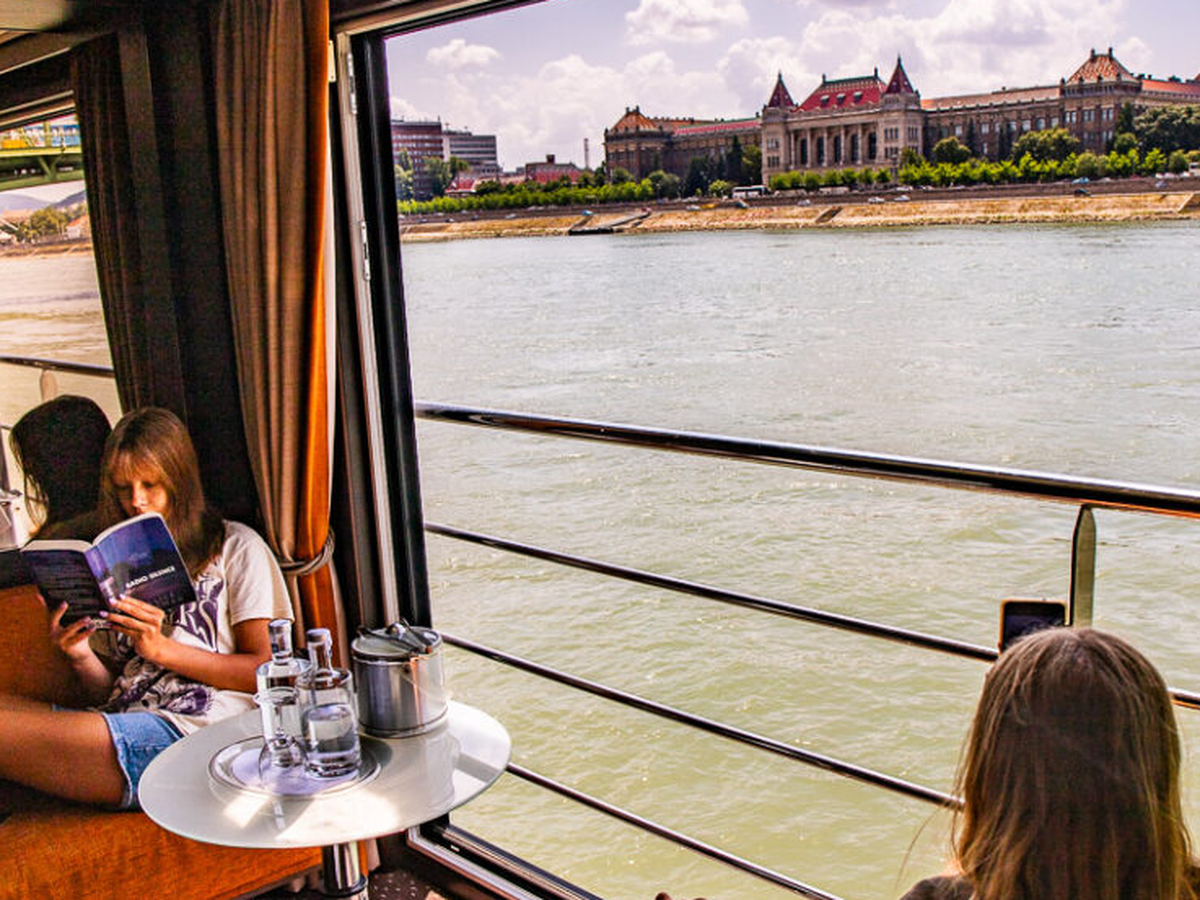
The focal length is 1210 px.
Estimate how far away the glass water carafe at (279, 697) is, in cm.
163.3
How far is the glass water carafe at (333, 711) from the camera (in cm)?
158.4
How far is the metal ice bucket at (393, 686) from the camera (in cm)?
168.4
